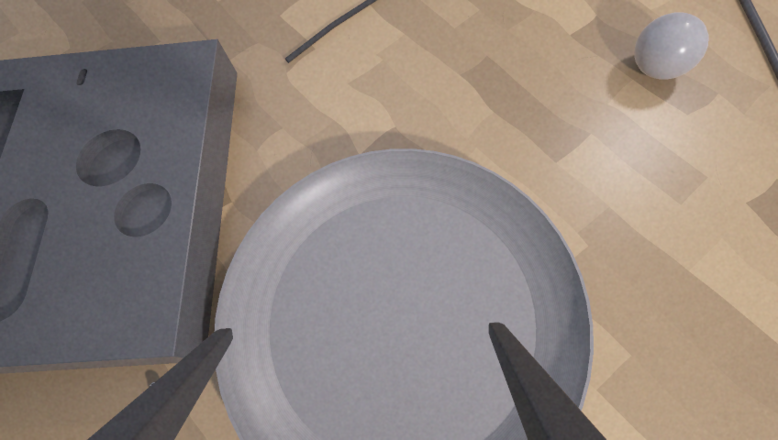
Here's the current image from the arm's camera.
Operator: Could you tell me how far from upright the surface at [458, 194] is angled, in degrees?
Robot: 57
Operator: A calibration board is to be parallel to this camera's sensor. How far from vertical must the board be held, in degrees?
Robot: 67
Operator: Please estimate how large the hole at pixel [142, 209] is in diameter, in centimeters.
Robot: 3.3
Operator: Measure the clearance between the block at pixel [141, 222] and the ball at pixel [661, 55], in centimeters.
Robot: 27.5
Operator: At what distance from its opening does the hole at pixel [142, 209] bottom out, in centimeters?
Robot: 0.7
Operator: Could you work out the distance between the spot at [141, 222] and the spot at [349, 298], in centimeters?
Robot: 12.7
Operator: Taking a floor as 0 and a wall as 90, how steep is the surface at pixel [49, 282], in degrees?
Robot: 0
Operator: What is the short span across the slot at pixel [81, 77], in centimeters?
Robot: 0.5
